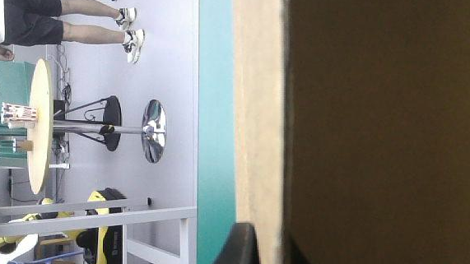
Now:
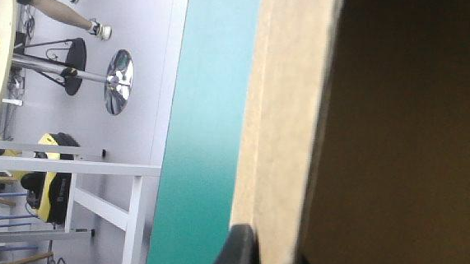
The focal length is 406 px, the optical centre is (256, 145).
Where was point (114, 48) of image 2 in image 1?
[145, 100]
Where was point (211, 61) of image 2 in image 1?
[226, 93]
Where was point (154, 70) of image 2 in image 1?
[184, 113]
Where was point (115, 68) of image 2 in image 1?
[149, 118]
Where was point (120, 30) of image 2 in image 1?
[148, 82]
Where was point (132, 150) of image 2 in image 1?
[175, 194]
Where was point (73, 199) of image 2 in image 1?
[127, 251]
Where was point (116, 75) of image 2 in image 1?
[150, 124]
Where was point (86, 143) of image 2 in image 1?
[132, 194]
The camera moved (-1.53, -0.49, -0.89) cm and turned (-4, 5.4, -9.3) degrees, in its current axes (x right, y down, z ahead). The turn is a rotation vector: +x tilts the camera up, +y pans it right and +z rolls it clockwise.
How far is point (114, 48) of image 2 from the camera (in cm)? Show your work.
In image 1: (145, 100)
Lens distortion: small
With the camera's turn undone = (145, 100) rotated by (4, -5.4, 9.3) degrees = (113, 48)
Parallax in x = 113 − 114 = -1 px, too small to triangulate
Depth by eye ≈ 335.1 cm
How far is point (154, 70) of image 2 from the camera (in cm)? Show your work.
In image 1: (184, 113)
Lens distortion: small
With the camera's turn undone = (184, 113) rotated by (4, -5.4, 9.3) degrees = (152, 69)
Parallax in x = 152 − 154 = -2 px, too small to triangulate
Depth by eye ≈ 277.1 cm
